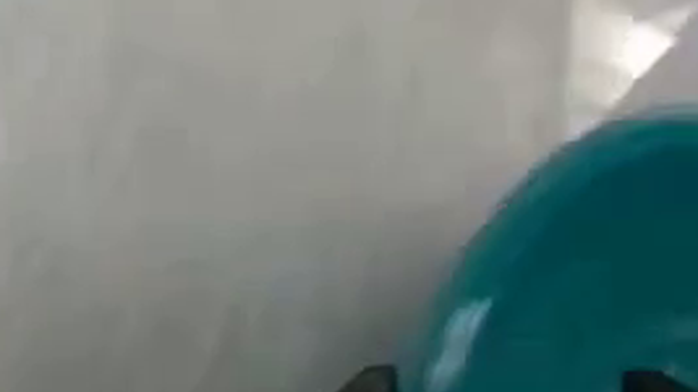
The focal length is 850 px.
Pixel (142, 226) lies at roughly 15.9 centimeters from the camera.
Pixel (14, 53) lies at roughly 15.1 centimeters from the camera.
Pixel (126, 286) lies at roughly 15.6 centimeters from the camera.
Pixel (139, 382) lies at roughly 15.3 centimeters from the camera.
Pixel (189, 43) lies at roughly 17.2 centimeters from the camera.
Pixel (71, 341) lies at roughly 14.8 centimeters from the camera.
